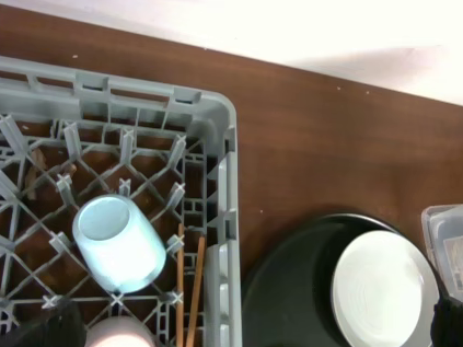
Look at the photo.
Q: Along the gripper's axis, how far is the light blue cup @ x=117, y=238 ahead of the jaws?
A. 0.30 m
B. 0.18 m
A: B
Q: Tell me the sideways offset of the light blue cup @ x=117, y=238 relative to the end effector.
A. left 0.12 m
B. right 0.12 m
A: A
